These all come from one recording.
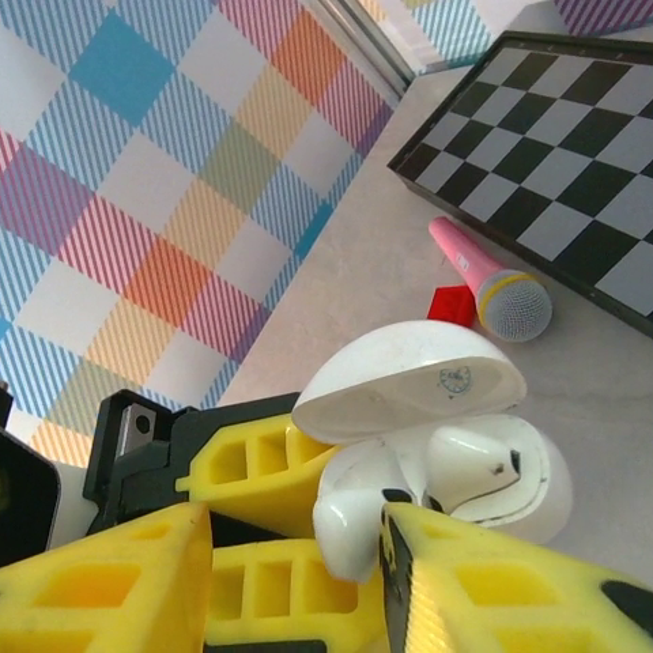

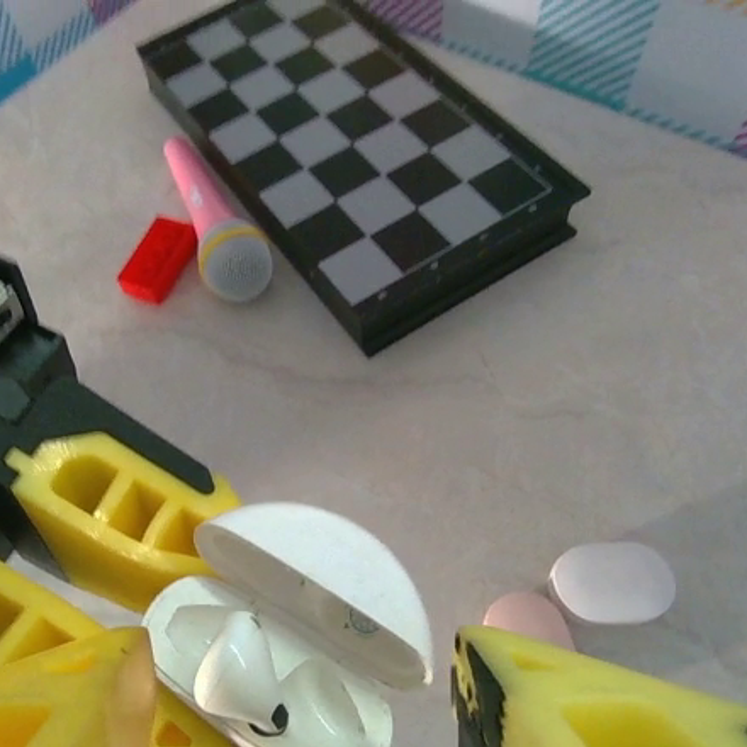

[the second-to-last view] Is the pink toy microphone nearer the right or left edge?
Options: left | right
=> right
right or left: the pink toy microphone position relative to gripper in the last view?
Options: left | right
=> left
